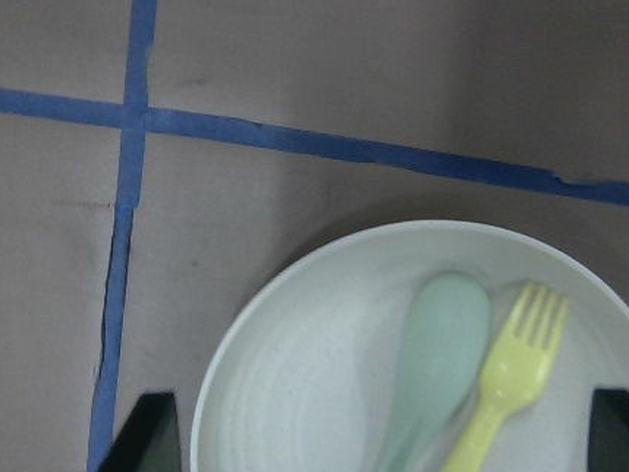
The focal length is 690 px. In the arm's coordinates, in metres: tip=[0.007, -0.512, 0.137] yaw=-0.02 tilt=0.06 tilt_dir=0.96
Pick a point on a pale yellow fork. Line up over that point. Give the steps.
Pale yellow fork: pixel (496, 406)
Going straight down, the gripper lands at: (357, 286)
Gap right in the picture ≈ 0.055 m
Gap up in the picture ≈ -0.046 m
Picture right, in the arm's axes = (cos(yaw), sin(yaw)) = (cos(-0.02), sin(-0.02)) = (1.000, -0.020)
Picture up, in the arm's axes = (-sin(yaw), cos(yaw)) = (0.020, 1.000)
Move = gap right * picture right + gap up * picture up = 0.055 * (1.000, -0.020) + (-0.046) * (0.020, 1.000) = (0.054, -0.047) m
Target = tip + move = (0.007, -0.512) + (0.054, -0.047) = (0.061, -0.559) m
Distance to move = sqrt(0.054^2 + (-0.047)^2) = 0.072 m
Already lined up (within 0.02 m)? 0.072 >= 0.02, so no
